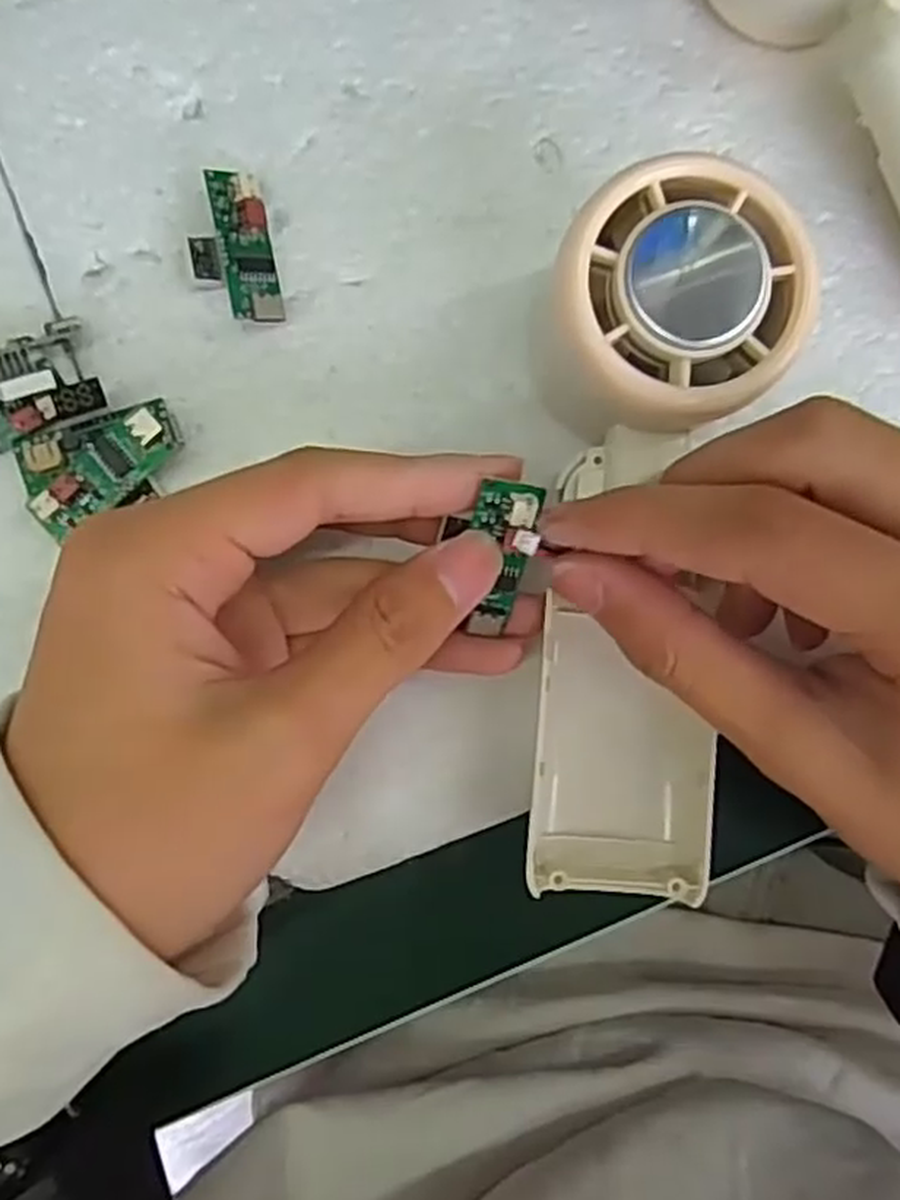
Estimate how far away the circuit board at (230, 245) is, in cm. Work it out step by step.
Opposite edges: (215, 169), (244, 321)
Real size ≈ 4.0 cm
Size in the image = sqrt((244 - 215)^2 + (321 - 169)^2) = 155 px
Focal length ≈ 920 px
Distance = focal length * real size / size in the image = 920 * 4.0 / 155 = 23.7 cm
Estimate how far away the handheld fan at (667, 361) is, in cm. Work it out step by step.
Opposite edges: (695, 151), (662, 901)
Real size ≈ 17.2 cm
Size in the image = sqrt((695 - 662)^2 + (901 - 151)^2) = 751 px
Distance = focal length * real size / size in the image = 920 * 17.2 / 751 = 21.1 cm
